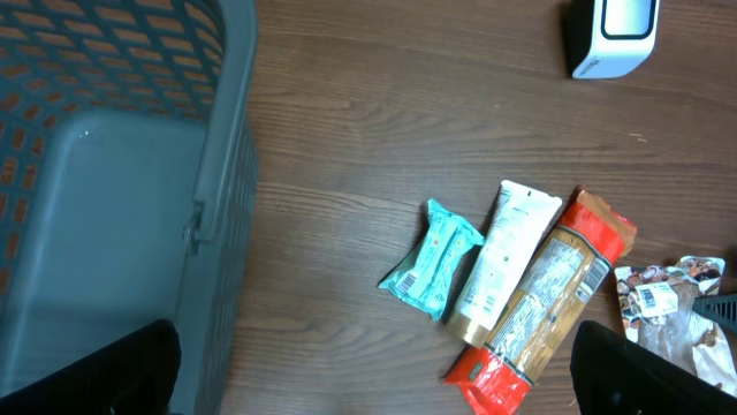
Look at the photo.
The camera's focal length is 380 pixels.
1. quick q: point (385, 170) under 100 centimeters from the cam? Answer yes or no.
yes
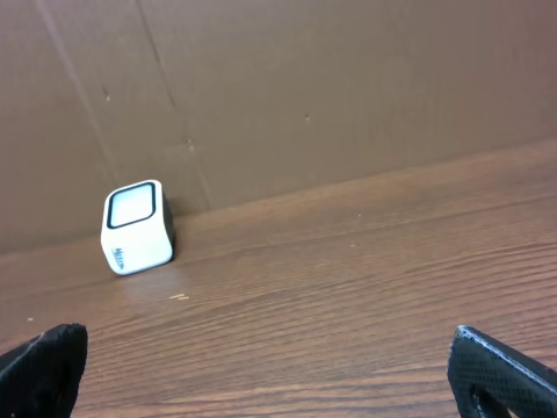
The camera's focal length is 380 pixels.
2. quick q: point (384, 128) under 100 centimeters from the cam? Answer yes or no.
yes
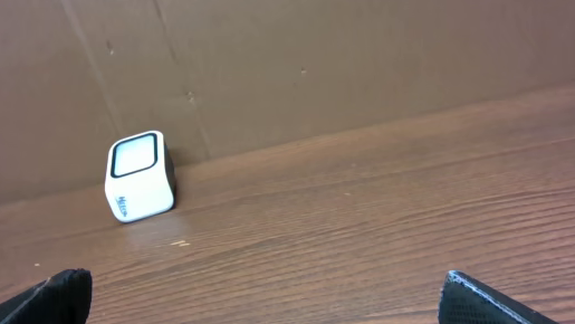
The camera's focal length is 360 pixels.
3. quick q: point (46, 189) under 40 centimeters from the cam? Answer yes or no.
no
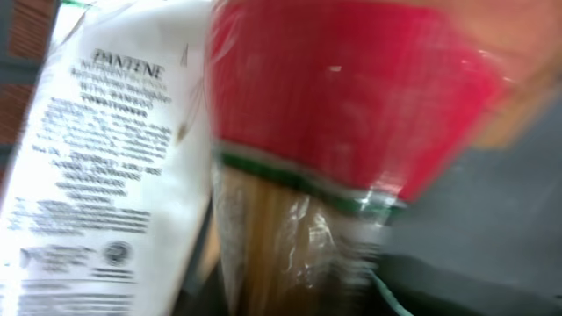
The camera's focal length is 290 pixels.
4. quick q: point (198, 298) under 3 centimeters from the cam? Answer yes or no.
no
